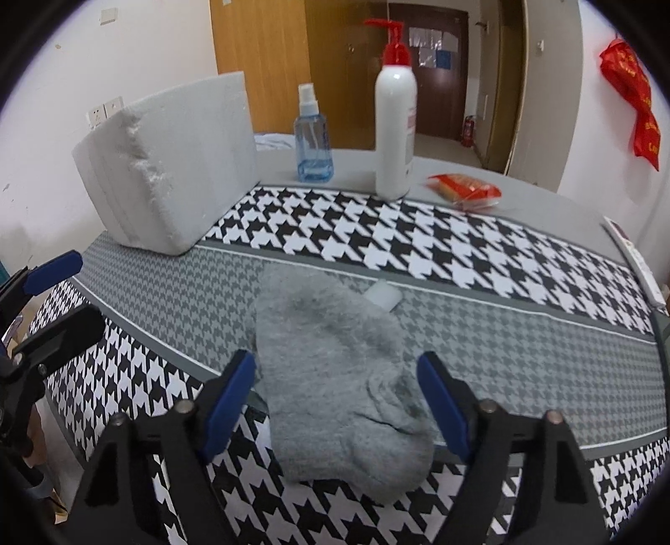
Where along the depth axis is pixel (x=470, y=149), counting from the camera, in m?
I'd estimate 2.640 m.

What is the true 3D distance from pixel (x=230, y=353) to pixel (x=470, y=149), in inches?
Somewhere around 140.0 in.

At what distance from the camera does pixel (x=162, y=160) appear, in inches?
Its depth is about 6.5 in.

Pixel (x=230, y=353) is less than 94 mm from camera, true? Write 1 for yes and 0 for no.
0

